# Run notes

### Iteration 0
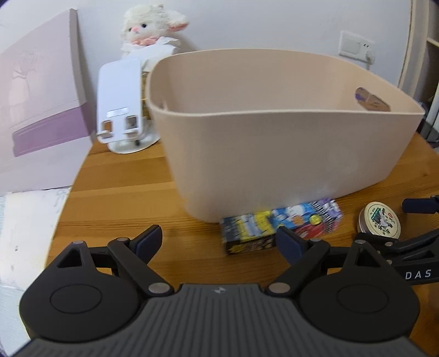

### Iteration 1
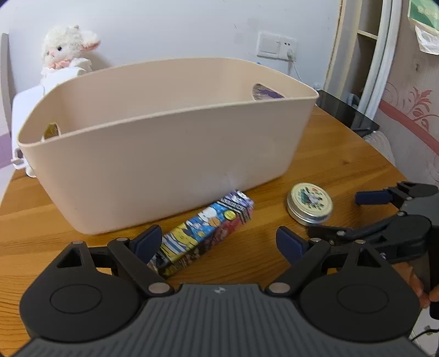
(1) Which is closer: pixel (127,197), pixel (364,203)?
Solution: pixel (127,197)
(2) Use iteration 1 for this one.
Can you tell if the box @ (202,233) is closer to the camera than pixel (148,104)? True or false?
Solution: true
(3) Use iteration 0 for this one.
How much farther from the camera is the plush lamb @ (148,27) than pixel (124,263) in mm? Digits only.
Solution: 257
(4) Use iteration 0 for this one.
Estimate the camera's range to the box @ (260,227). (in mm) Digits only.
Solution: 160
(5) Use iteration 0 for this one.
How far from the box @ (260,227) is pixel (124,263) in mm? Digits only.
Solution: 113
